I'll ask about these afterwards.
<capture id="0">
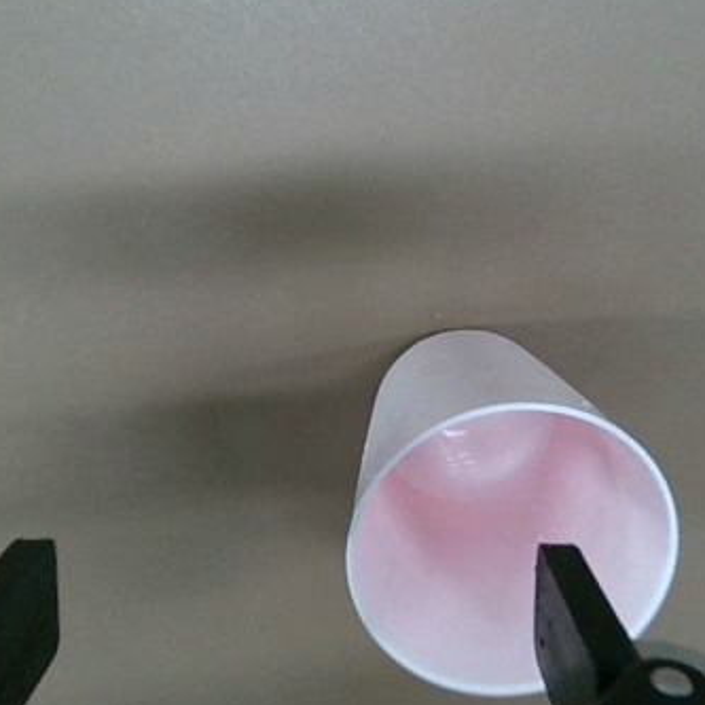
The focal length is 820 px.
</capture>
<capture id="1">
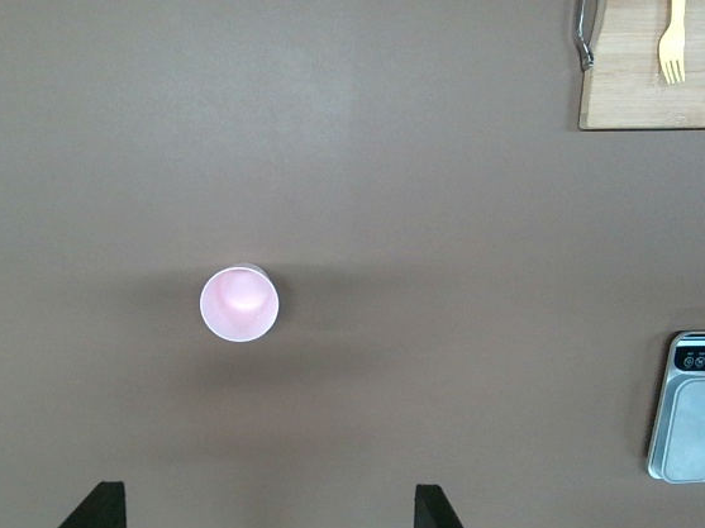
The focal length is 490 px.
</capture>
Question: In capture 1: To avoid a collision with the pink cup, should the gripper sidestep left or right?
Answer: right

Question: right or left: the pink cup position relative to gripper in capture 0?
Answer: right

